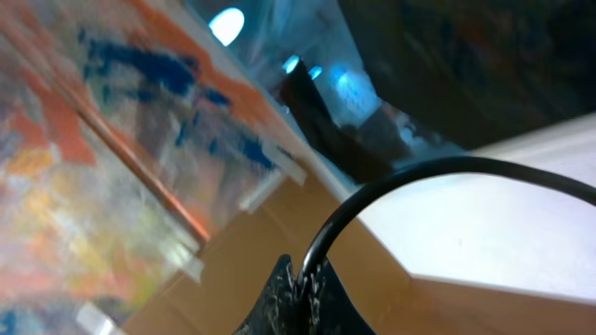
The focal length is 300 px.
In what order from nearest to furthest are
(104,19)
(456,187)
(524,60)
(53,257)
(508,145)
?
(524,60) < (508,145) < (456,187) < (53,257) < (104,19)

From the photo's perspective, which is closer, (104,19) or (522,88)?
(522,88)

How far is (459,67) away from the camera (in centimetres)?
55.2

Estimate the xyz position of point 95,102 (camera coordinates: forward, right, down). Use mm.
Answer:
(831, -554, -175)

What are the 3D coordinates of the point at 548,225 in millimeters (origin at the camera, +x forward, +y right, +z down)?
(581, 494, 117)

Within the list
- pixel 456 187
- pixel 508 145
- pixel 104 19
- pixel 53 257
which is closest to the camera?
pixel 508 145

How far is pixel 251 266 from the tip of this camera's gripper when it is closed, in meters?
0.883

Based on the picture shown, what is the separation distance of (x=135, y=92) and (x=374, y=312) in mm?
1044

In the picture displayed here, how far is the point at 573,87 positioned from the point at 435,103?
0.739 feet

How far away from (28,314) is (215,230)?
47.9 centimetres

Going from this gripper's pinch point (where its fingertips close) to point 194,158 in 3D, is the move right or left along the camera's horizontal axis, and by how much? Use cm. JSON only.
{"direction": "left", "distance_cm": 30.1}

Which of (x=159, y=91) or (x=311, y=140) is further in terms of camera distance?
(x=311, y=140)

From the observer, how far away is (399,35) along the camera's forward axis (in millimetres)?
605

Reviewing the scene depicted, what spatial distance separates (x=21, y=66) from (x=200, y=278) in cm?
73.9

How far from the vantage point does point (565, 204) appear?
0.531 m

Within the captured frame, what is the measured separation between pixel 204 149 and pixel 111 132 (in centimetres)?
25.4

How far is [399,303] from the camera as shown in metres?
0.992

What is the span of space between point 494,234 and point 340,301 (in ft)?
2.583

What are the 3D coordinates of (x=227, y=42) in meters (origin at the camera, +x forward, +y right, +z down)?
(1.018, -0.228, -0.418)

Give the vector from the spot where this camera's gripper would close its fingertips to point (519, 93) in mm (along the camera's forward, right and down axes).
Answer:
(406, 375, -156)

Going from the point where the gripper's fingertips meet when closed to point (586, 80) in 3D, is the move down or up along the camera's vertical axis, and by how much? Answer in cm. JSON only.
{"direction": "up", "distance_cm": 15.6}

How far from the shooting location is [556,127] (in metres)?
0.477

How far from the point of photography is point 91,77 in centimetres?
83.7

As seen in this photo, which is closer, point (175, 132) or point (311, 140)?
point (175, 132)

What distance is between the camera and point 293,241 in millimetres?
1002

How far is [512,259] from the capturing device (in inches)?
27.46

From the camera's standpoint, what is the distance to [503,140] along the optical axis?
1.862 ft
